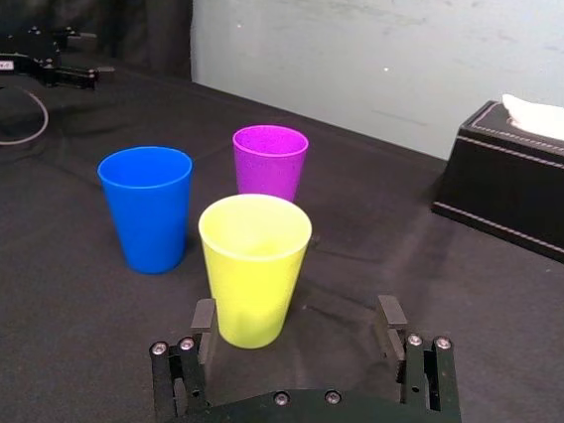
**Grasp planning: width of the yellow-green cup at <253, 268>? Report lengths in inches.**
2.1 inches

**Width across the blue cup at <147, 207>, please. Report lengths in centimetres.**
5.6 centimetres

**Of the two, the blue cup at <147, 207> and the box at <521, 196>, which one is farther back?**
the box

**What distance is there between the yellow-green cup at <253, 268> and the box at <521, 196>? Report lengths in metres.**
0.279 metres

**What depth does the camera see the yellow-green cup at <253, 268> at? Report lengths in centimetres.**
19.9 centimetres

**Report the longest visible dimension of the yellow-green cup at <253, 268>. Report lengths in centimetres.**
9.4 centimetres

